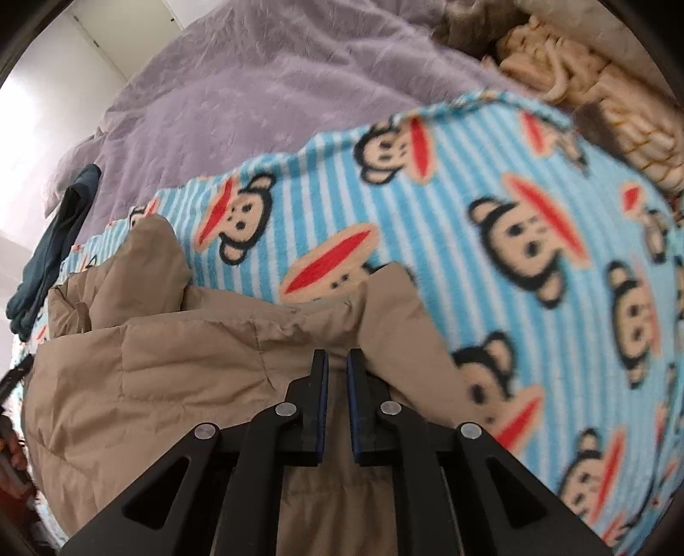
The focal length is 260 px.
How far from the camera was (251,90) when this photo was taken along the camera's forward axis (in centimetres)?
28.6

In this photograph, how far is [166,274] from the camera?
0.161m

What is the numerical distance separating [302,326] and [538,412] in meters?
0.139

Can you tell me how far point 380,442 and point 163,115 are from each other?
613mm

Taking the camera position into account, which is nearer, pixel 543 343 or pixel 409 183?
pixel 543 343

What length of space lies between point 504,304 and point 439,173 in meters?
0.104

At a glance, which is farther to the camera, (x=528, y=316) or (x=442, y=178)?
(x=442, y=178)

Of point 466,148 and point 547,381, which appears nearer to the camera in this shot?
point 547,381

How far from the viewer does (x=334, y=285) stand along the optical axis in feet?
0.531

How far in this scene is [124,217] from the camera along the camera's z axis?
0.257 m

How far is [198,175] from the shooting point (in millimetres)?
239

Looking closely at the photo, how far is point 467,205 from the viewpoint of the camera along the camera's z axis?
15.1 centimetres

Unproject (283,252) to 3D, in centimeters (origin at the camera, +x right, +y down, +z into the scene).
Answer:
(-3.6, -2.7, 17.8)

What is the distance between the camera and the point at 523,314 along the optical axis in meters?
0.119

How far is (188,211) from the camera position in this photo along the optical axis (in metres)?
0.215

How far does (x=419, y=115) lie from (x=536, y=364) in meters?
0.206

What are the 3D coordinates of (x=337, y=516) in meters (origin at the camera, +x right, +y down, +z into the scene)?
(0.001, 0.105, 0.089)
